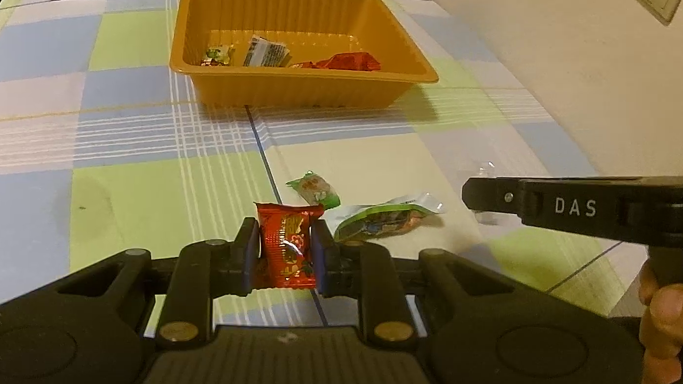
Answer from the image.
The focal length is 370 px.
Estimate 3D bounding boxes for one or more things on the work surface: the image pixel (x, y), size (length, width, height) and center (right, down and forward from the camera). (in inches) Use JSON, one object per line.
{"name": "green snack packet", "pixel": [400, 215], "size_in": [4.3, 1.4, 1.5], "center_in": [1.4, 0.8, 11.9]}

